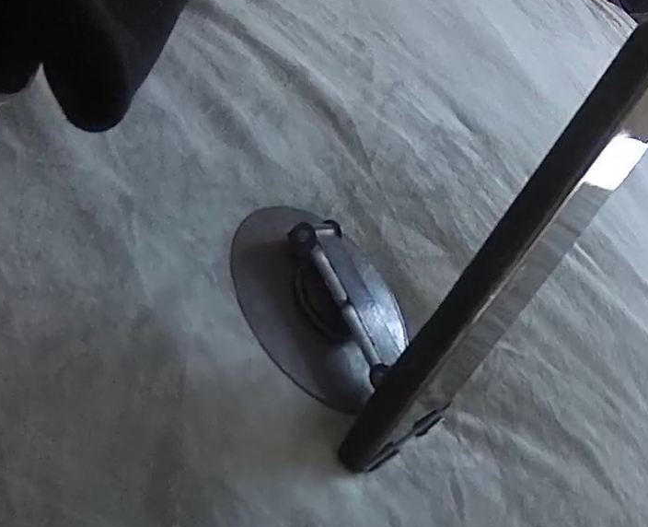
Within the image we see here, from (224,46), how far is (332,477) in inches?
7.62

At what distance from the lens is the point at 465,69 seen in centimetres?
47.6

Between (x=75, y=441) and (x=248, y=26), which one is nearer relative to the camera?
(x=75, y=441)

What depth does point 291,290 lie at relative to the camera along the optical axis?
237mm

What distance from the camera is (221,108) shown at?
270mm

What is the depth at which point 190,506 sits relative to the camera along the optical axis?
0.533ft

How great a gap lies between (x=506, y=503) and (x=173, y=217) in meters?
0.160

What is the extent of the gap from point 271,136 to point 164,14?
0.352ft

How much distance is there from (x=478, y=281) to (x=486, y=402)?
0.113 meters

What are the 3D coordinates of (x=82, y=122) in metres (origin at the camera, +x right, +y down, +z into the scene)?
(-0.055, -0.034, 0.150)

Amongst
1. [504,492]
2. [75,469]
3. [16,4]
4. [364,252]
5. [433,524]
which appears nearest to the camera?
[16,4]

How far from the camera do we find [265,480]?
181 mm

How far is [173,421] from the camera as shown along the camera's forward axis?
0.174 m

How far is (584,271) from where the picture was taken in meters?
0.417

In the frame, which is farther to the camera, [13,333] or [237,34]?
[237,34]

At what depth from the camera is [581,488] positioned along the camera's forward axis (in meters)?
0.280

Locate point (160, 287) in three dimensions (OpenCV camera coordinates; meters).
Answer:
(-0.047, 0.006, 0.197)
